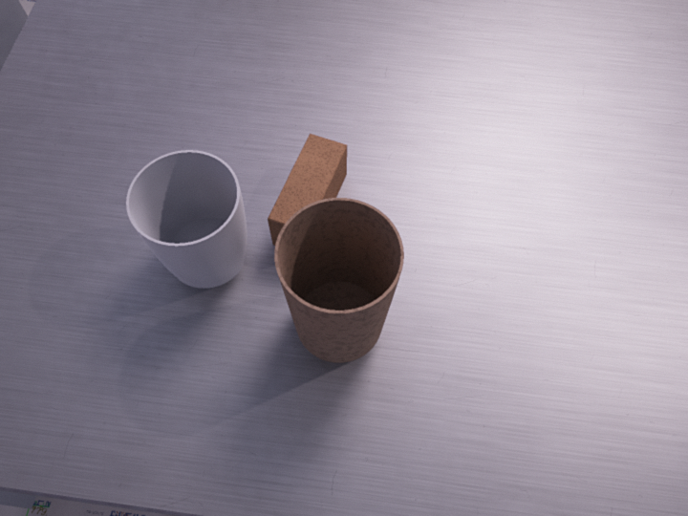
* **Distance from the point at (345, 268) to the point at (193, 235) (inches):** 5
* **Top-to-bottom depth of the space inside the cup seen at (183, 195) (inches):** 3
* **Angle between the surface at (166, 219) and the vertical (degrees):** 6
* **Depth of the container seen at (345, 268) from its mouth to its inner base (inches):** 5
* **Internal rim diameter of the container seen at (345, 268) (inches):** 3
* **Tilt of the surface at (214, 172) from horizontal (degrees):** 88
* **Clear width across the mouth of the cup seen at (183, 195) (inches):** 3
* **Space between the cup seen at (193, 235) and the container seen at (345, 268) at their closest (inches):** 2
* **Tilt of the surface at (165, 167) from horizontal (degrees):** 89
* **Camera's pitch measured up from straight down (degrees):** 26
